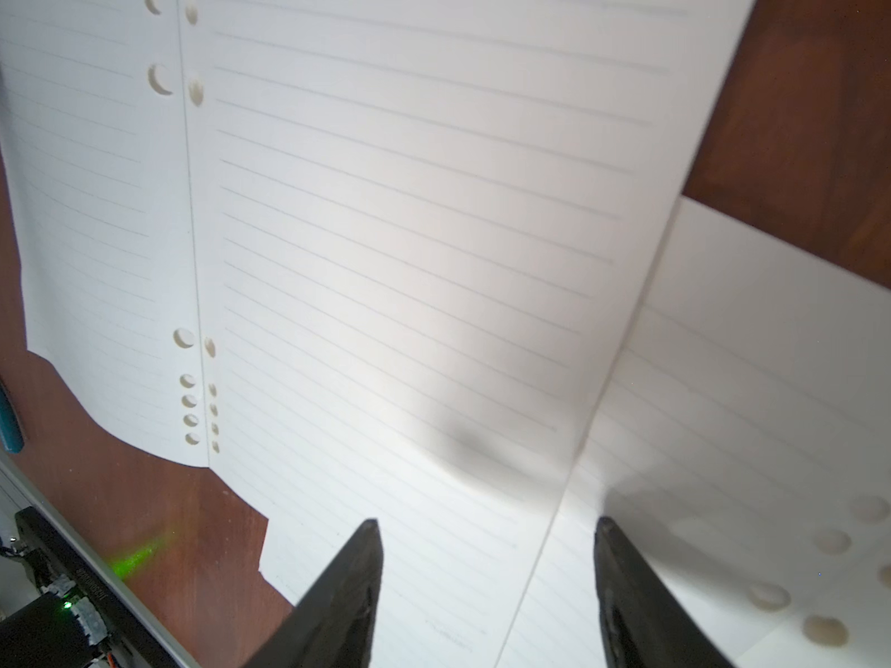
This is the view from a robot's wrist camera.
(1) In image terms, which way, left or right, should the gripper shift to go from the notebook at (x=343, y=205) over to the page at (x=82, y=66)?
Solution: left
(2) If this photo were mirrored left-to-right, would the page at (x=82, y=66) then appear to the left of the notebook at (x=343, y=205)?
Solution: no
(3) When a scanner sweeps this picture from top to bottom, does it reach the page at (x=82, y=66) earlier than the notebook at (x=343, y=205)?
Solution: yes
